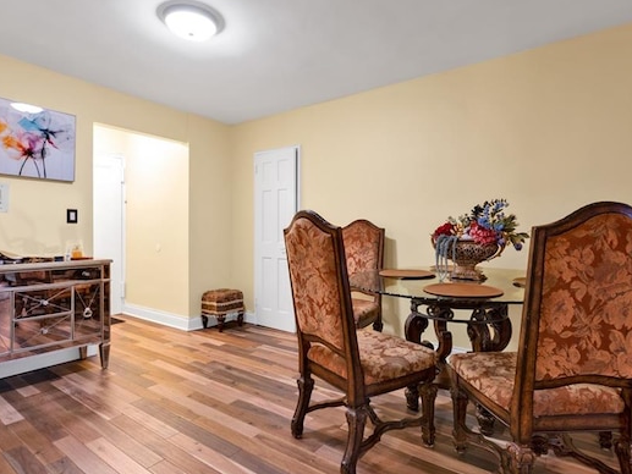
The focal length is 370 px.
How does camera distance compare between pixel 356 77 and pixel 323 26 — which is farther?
pixel 356 77

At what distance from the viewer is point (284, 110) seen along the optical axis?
4.08 metres

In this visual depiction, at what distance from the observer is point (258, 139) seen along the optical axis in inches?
172

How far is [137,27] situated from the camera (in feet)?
7.99

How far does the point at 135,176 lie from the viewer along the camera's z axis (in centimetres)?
480

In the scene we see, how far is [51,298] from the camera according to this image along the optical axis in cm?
269

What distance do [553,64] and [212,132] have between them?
3452 mm

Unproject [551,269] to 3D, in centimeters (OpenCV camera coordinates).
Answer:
(76, 10, 117)

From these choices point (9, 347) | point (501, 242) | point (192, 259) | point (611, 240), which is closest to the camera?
point (611, 240)

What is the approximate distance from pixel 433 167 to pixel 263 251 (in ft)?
6.97

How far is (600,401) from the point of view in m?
1.28

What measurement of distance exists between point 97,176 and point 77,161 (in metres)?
1.65

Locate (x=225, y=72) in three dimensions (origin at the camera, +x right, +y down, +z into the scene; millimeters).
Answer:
(-754, -1371, 3113)

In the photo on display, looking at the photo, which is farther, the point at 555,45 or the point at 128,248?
the point at 128,248

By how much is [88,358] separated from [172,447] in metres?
1.85

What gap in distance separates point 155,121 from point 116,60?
0.98 meters

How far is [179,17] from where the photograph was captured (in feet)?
7.34

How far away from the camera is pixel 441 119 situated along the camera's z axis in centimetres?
311

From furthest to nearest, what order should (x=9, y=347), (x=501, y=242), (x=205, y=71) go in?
(x=205, y=71)
(x=9, y=347)
(x=501, y=242)

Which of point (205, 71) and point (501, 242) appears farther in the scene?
point (205, 71)

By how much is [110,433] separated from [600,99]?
3.67 metres

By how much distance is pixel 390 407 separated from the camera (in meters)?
2.33

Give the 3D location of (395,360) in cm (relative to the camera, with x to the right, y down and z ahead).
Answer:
(37, 58, 169)
